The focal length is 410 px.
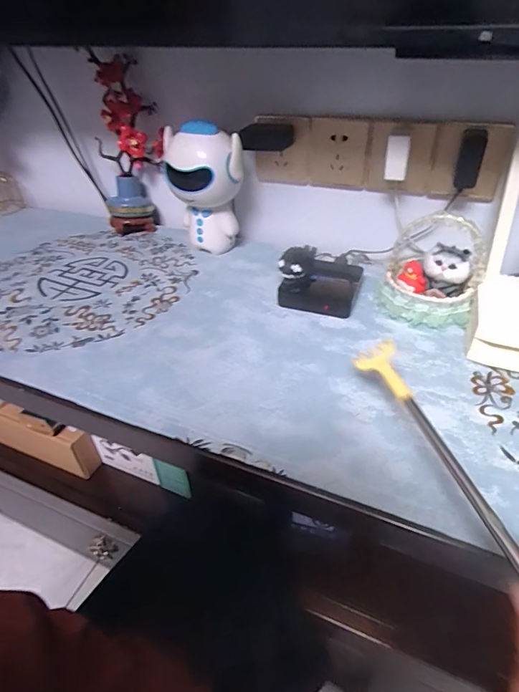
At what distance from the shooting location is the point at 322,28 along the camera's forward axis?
694 millimetres

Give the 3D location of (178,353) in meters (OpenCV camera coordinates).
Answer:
(-0.094, 0.009, 0.473)

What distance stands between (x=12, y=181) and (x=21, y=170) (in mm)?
35

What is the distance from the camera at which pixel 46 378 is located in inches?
17.57

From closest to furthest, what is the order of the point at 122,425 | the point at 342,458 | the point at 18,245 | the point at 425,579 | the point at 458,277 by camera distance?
the point at 342,458
the point at 122,425
the point at 458,277
the point at 425,579
the point at 18,245

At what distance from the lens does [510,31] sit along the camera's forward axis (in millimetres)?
341

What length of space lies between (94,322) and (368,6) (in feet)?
2.44

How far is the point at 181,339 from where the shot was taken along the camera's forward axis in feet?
1.62

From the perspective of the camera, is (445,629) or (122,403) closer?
(122,403)

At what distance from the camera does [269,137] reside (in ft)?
1.94

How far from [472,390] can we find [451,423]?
57 mm

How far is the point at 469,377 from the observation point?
43.4 cm

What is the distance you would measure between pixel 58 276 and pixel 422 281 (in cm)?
51.0

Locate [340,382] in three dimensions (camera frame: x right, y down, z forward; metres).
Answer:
(0.085, 0.039, 0.431)

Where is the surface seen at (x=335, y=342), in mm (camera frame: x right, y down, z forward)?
(89, -4, 482)

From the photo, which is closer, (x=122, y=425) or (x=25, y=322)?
(x=122, y=425)

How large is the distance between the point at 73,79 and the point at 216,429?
1.824 feet

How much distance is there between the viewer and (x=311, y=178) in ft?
2.00

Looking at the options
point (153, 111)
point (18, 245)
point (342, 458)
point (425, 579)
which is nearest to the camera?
point (342, 458)

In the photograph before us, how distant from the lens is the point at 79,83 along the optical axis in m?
0.59

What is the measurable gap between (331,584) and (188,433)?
343mm

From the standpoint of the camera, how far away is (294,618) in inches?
16.44

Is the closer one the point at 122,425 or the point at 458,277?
the point at 122,425
